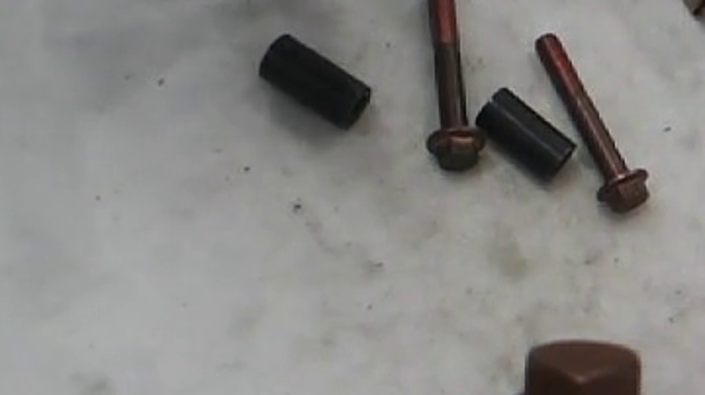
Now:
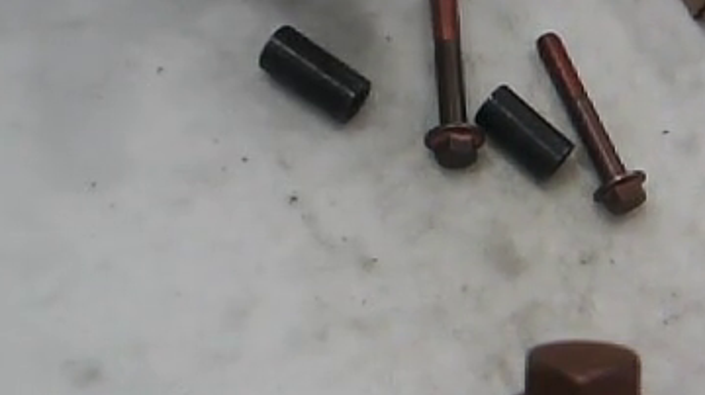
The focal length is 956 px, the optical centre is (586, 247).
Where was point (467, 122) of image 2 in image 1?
[468, 125]
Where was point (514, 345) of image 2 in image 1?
[519, 346]
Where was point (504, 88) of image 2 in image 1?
[504, 91]
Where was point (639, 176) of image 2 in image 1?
[641, 175]
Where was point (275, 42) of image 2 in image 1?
[274, 51]
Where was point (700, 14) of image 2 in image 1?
[698, 11]
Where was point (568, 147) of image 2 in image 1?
[570, 147]
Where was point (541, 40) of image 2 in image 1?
[540, 41]
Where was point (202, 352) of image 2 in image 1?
[210, 362]
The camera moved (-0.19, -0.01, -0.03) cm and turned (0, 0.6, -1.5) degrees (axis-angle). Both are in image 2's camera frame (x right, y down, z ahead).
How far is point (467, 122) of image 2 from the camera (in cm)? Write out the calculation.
Match in image 1: (468, 125)
Lens distortion: small
Corrected for the turn = (468, 125) rotated by (0, -0.6, 1.5) degrees = (461, 122)
Parallax in x = 461 - 467 = -6 px, too small to triangulate
Depth ~ 34.5 cm
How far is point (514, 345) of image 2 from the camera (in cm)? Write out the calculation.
Match in image 1: (519, 346)
Lens distortion: small
Corrected for the turn = (519, 346) rotated by (0, -0.6, 1.5) degrees = (506, 344)
Parallax in x = 506 - 514 = -8 px, too small to triangulate
Depth ~ 32.5 cm
